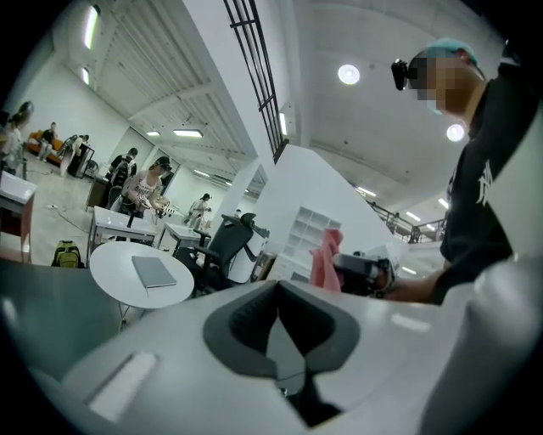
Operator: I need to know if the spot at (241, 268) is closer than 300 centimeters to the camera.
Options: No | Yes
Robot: Yes
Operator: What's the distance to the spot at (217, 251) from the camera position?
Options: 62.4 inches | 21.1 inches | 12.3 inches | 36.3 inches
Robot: 62.4 inches
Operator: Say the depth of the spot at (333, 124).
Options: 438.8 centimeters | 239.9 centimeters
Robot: 438.8 centimeters
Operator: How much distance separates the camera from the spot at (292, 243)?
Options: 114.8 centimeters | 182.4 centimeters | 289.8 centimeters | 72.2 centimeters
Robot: 289.8 centimeters
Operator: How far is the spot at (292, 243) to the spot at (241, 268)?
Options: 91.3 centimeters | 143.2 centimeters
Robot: 143.2 centimeters
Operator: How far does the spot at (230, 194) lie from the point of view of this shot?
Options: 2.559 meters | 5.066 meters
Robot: 2.559 meters
